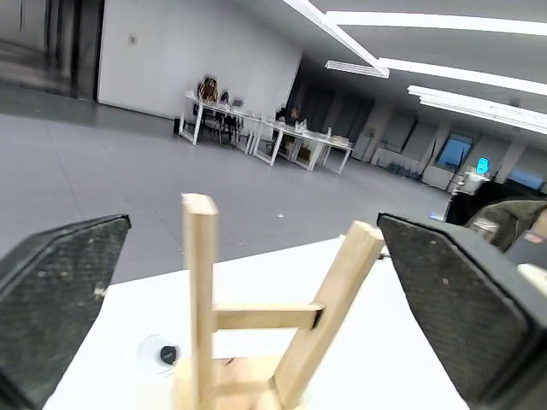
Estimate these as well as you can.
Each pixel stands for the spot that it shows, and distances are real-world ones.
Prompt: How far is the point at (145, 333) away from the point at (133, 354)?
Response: around 3 cm

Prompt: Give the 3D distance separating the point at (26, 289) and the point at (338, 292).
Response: around 20 cm

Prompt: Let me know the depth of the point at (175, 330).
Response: around 35 cm

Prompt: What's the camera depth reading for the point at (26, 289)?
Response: around 5 cm

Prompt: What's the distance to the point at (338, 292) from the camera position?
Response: around 21 cm

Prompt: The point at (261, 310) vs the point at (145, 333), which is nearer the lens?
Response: the point at (261, 310)

